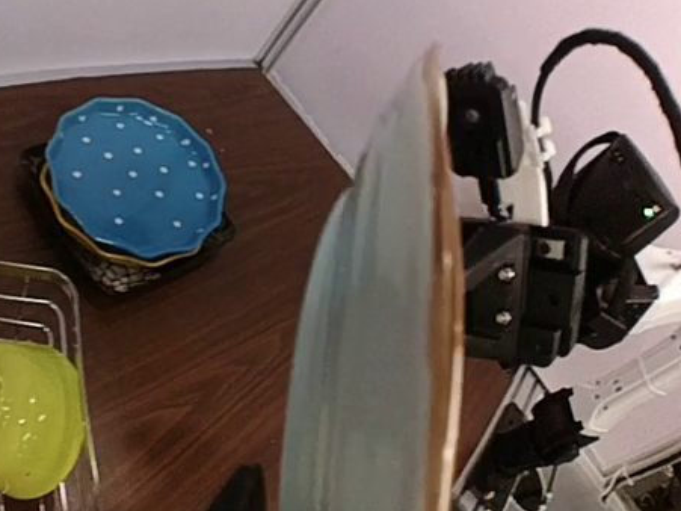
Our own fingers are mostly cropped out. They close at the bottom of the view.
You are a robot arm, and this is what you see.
Robot self-check: advance 40 cm in gripper direction; still short of the yellow plate seen at column 68, row 226?
No
Estimate how much forward motion is left before the fingertips come level with the lime-green bowl seen at column 24, row 399.
Around 12.5 cm to go.
Is the yellow plate seen at column 68, row 226 left or right of the gripper, and by how much?
My estimate is 23.9 cm to the left.
Left or right: which way must the jaws travel to line up with the lime-green bowl seen at column 24, row 399?
Left.
